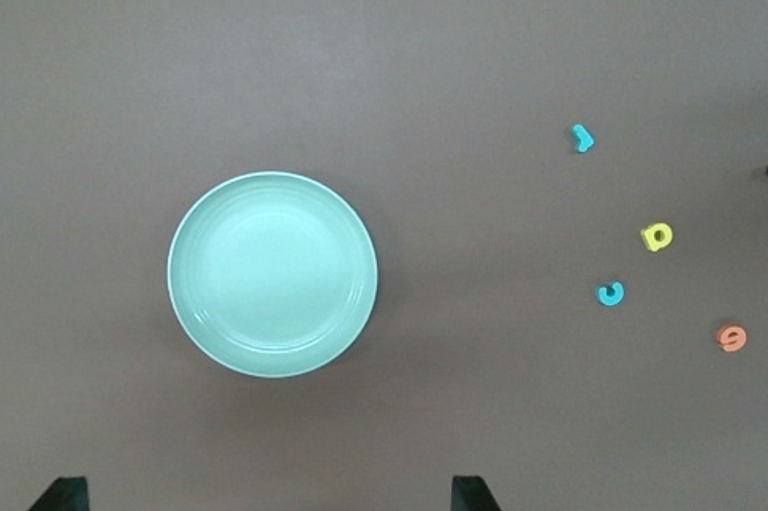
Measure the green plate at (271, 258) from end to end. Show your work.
True size ≈ 19.7 cm
Edge pixels: (199, 201), (345, 347)
Apparent size = √((345 − 199)² + (347 − 201)²) = 206 px
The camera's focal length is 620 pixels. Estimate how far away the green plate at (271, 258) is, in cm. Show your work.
Depth = focal length × true size / apparent size = 620 × 19.7 / 206 = 59.3 cm
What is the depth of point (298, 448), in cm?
63.2
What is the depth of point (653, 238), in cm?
59.4
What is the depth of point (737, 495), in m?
0.642
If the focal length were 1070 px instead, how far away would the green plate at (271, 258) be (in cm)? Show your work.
Depth = focal length × true size / apparent size = 1070 × 19.7 / 206 = 102.3 cm
